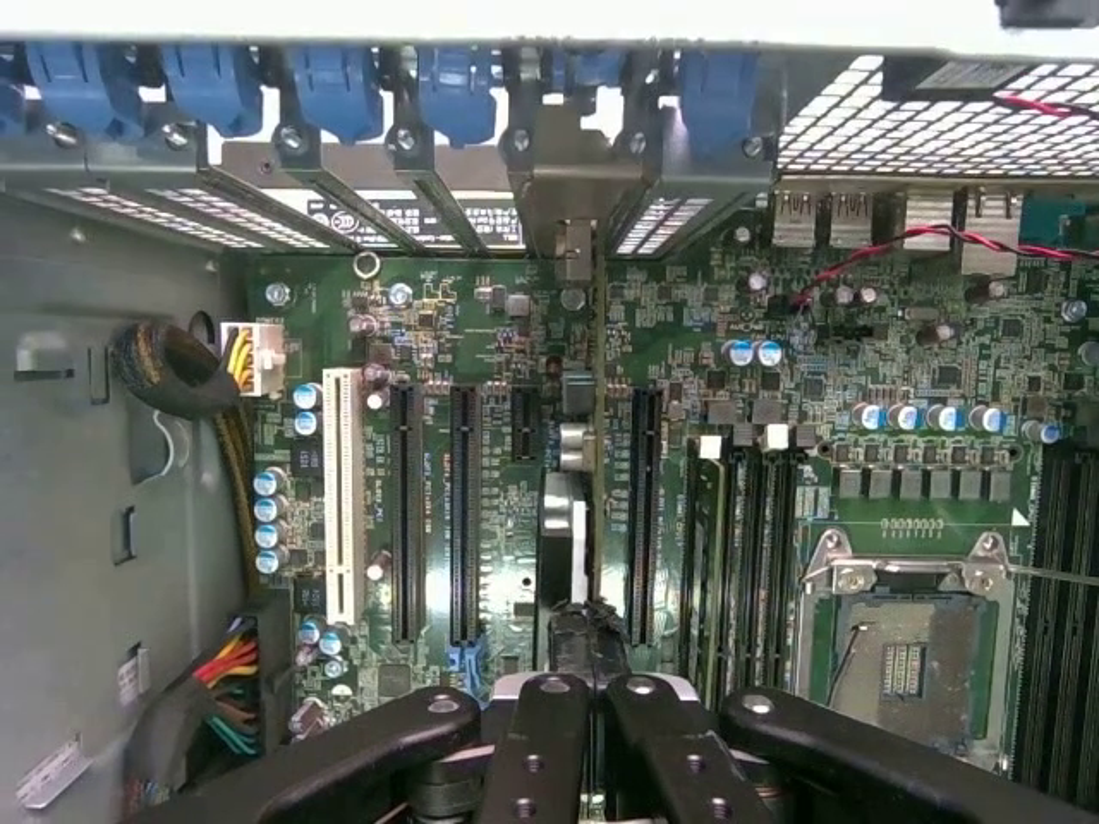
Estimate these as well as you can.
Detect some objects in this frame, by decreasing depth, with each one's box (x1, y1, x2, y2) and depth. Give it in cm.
green motherboard: [249, 249, 1094, 769], 23.4 cm
blue plastic clip: [448, 633, 488, 706], 23.3 cm
black cable bundle: [124, 616, 259, 815], 20.2 cm
black cable bundle: [112, 321, 259, 596], 17.2 cm
red and black cable: [993, 94, 1099, 120], 12.2 cm
blue plastic clip: [551, 48, 625, 93], 10.9 cm
blue plastic clip: [417, 48, 496, 148], 10.7 cm
blue plastic clip: [161, 43, 263, 137], 10.6 cm
blue plastic clip: [26, 41, 144, 142], 10.6 cm
blue plastic clip: [288, 46, 385, 144], 10.5 cm
blue plastic clip: [678, 50, 759, 158], 10.5 cm

